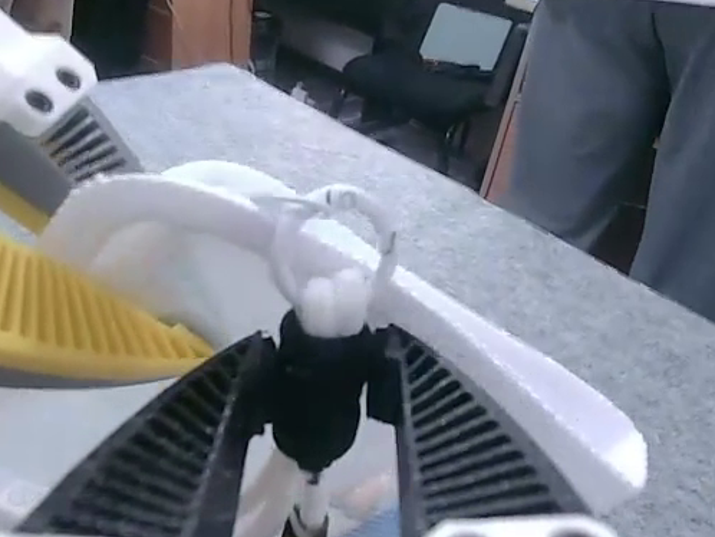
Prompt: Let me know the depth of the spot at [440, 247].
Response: Around 48.5 cm

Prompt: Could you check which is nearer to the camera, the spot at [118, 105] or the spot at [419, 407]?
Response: The spot at [419, 407]

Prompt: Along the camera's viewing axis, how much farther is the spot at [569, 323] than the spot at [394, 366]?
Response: Around 32.4 cm

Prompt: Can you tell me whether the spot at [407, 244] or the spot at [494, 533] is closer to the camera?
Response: The spot at [494, 533]

